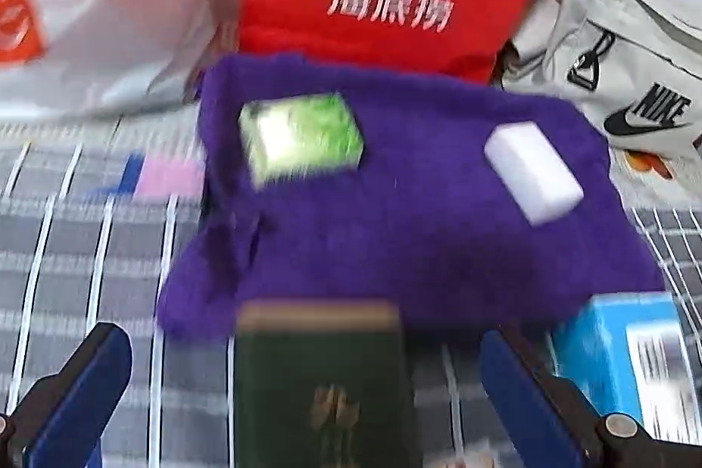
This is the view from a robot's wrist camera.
Input: If the dark green book is struck on the side facing away from the white sponge block at [533, 172], which way does it get knocked from the camera's view, right or left?
A: left
B: right
Output: B
Input: If the photo is flipped horizontally, on which side of the green tissue pack would the white sponge block at [533, 172] appear: left or right?
A: right
B: left
Output: B
Input: Which side should I shove the bed cover at [10, 244] from, right or left, so it slides out of the frame across the more distant side edge?
A: left
B: right
Output: A
Input: If the true camera distance of the dark green book were mistakenly recorded as the distance of the white sponge block at [533, 172], would the recorded value for the white sponge block at [533, 172] be too low or too high?
A: too low
B: too high
Output: A
Input: With y growing downward, would a filter keeping objects whose y is greater than the y of the dark green book keep the white sponge block at [533, 172]?
A: yes
B: no
Output: B
